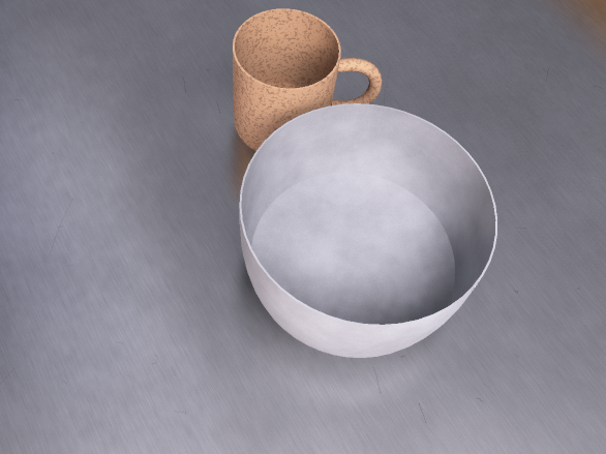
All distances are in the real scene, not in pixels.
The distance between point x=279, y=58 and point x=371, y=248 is 0.174 meters.
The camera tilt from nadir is 30 deg.
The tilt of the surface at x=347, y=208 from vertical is 90 deg.
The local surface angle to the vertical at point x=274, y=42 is 1 deg.
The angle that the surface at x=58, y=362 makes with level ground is 0 deg.
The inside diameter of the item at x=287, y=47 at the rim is 0.076 meters.
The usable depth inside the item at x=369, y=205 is 0.074 meters.
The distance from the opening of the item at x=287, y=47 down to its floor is 0.080 meters.
